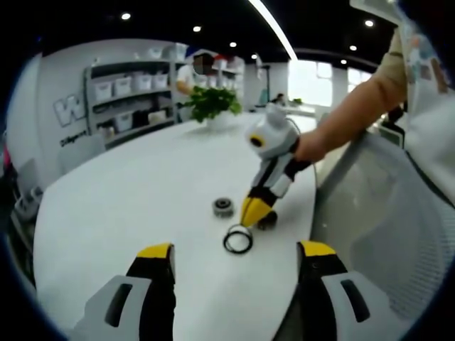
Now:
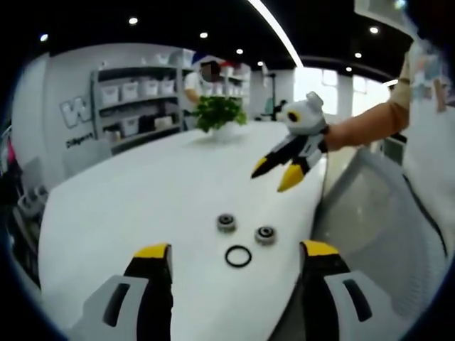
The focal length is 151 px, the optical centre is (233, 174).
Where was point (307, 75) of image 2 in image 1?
[301, 68]
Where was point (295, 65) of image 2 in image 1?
[289, 58]
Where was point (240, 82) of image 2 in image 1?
[234, 75]
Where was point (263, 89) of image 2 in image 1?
[257, 81]
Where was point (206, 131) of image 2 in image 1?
[200, 121]
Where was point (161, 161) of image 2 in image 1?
[154, 152]
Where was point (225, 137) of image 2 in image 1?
[219, 127]
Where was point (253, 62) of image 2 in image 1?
[247, 55]
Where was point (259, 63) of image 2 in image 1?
[253, 56]
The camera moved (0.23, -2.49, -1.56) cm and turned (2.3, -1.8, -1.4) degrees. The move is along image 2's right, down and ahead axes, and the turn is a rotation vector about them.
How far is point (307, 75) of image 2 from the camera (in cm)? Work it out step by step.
Match in image 1: (301, 68)
Lens distortion: too large to triangulate
Depth ≈ 380.8 cm
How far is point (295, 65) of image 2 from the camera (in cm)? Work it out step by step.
Match in image 1: (289, 58)
Lens distortion: too large to triangulate
Depth ≈ 385.8 cm
